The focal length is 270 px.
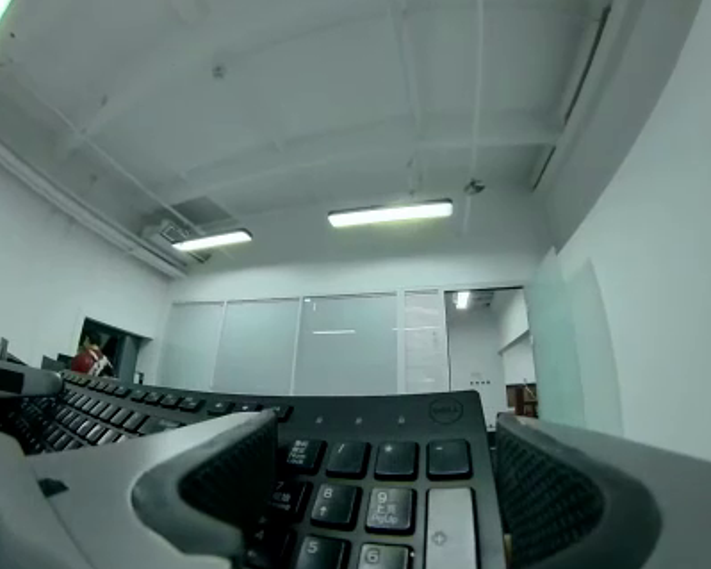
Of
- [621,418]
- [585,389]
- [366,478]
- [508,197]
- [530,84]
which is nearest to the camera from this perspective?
[366,478]

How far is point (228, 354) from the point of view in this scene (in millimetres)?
3204

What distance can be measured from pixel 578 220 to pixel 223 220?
14.475 feet

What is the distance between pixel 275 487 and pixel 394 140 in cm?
272.7

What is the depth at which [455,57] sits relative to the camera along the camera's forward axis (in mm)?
1635

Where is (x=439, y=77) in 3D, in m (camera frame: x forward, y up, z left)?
(1.819, 1.702, -0.651)

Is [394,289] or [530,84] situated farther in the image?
[394,289]

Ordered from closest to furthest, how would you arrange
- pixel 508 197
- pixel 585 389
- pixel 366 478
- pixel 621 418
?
pixel 366 478
pixel 621 418
pixel 585 389
pixel 508 197

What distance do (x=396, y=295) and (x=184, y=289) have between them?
3.200m

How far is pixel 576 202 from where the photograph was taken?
75.42 inches

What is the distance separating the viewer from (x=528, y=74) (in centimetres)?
164.3

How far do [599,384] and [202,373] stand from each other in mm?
4131

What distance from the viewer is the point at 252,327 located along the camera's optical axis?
10.688ft

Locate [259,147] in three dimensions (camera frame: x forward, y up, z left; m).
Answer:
(2.644, 1.451, 1.044)

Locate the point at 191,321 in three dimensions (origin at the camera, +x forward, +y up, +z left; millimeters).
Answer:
(3578, -529, 2345)

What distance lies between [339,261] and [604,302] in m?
2.667

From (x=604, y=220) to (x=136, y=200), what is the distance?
5242 millimetres

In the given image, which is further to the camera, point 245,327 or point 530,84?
point 245,327

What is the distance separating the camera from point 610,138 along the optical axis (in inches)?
51.30

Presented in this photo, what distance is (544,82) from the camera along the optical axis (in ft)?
5.508

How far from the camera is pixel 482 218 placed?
2.907 m

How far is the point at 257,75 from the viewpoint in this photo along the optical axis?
1867mm

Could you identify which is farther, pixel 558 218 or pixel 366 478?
pixel 558 218
